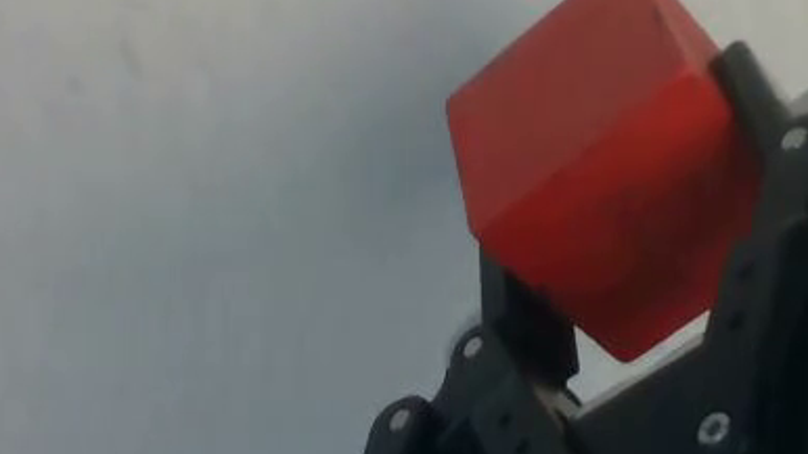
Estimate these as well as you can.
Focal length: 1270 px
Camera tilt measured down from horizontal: 59°
